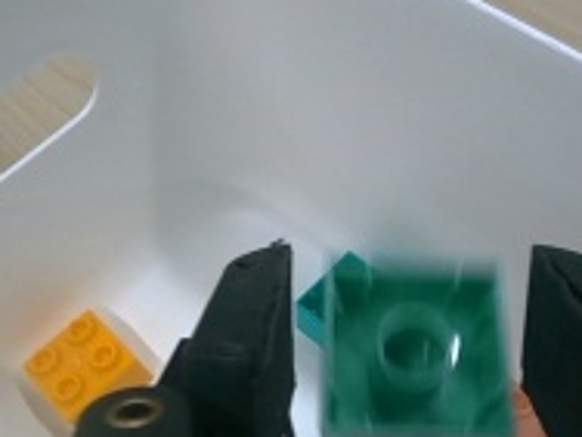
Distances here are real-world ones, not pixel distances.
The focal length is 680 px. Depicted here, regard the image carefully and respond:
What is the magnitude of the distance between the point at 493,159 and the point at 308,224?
0.11 m

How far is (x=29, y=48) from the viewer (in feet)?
0.65

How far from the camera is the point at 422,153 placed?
0.666 feet

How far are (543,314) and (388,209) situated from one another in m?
0.15

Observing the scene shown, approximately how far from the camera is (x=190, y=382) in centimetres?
7.3

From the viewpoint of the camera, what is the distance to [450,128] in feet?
0.61

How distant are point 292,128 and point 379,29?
0.227 feet

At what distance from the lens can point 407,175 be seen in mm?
216

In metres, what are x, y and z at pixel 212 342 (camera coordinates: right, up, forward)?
(-0.009, -0.014, 0.075)

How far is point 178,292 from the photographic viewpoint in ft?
0.93

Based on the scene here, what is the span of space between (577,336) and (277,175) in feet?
0.66

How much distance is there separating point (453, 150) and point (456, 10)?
4.7cm

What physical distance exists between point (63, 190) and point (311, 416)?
0.12m

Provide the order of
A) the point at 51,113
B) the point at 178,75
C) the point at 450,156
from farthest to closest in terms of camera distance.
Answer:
the point at 51,113 > the point at 178,75 > the point at 450,156

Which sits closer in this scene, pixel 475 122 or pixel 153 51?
pixel 475 122

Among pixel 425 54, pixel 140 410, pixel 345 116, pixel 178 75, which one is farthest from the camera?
pixel 178 75

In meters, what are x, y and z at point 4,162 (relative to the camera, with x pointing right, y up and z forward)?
(-0.135, 0.026, 0.335)

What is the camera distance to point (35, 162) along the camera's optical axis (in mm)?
222

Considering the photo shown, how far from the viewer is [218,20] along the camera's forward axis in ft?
0.72

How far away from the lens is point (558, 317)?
85 mm

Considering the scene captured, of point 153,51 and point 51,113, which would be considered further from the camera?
point 51,113

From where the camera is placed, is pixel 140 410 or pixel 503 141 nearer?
pixel 140 410

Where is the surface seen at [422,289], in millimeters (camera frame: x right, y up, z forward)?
(20, -11, 101)
